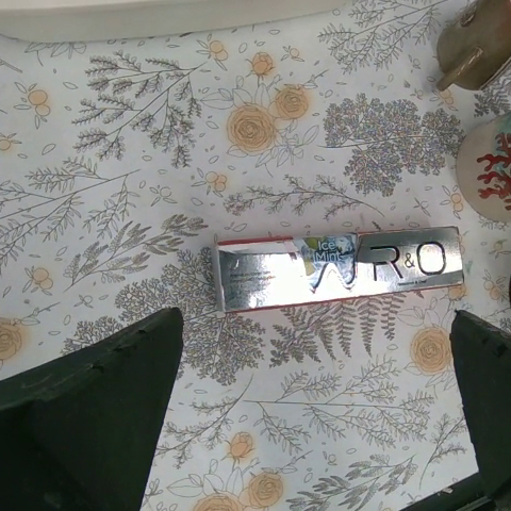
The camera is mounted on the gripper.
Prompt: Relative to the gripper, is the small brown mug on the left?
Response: no

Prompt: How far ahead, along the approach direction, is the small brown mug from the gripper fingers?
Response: 286 millimetres

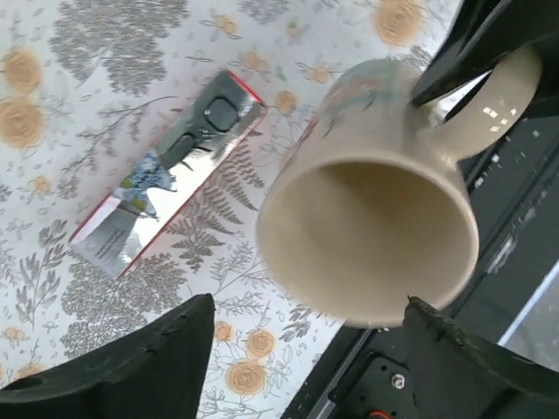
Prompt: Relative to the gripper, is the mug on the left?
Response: no

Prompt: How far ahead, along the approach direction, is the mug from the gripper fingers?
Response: 70 millimetres

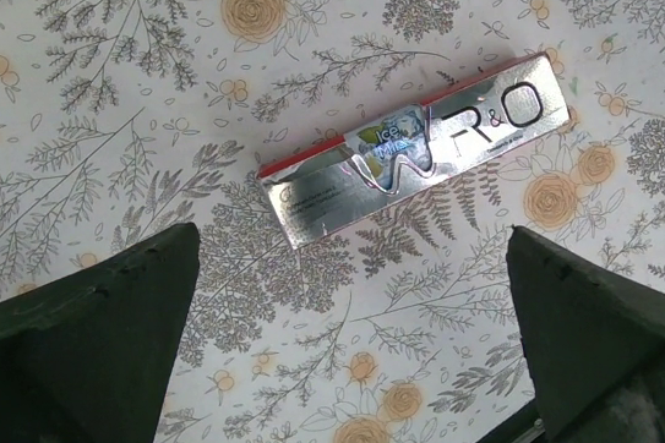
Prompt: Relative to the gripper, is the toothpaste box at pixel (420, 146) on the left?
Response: no

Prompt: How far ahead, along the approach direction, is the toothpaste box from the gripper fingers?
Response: 129 millimetres

